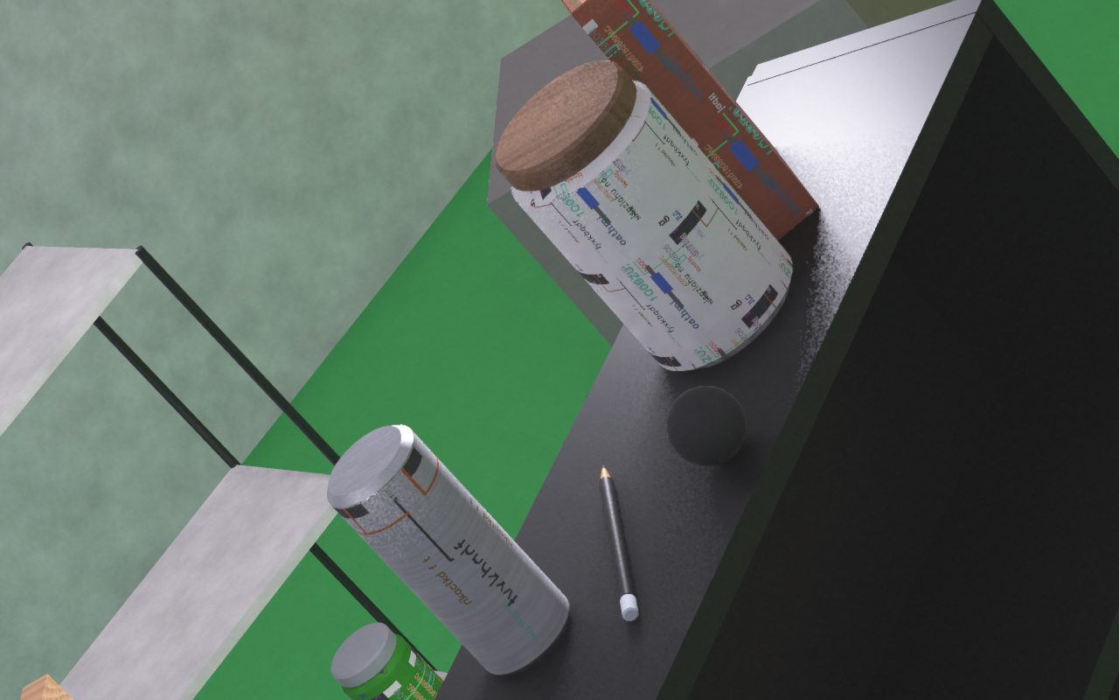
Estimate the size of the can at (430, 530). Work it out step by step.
Physical size: about 14.1 cm
Endpoints: (351, 446), (547, 654)
Size in pixels = sqrt((547 - 351)^2 + (654 - 446)^2) = 286 px
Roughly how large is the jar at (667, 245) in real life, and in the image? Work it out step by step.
Physical size: about 16.7 cm
Endpoints: (537, 93), (750, 341)
Size in pixels = sqrt((750 - 537)^2 + (341 - 93)^2) = 327 px
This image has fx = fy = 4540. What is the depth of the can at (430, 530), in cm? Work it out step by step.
Depth = focal length * physical size / size in pixels = 4540 * 14.1 / 286 = 223.8 cm
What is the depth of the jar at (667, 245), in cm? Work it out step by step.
Depth = focal length * physical size / size in pixels = 4540 * 16.7 / 327 = 231.9 cm
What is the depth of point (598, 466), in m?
2.330
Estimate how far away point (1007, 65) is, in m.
2.442
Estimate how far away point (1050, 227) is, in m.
2.524
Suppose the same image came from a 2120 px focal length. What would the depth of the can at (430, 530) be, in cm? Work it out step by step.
Depth = focal length * physical size / size in pixels = 2120 * 14.1 / 286 = 104.5 cm
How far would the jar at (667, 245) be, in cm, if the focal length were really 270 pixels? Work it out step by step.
Depth = focal length * physical size / size in pixels = 270 * 16.7 / 327 = 13.8 cm
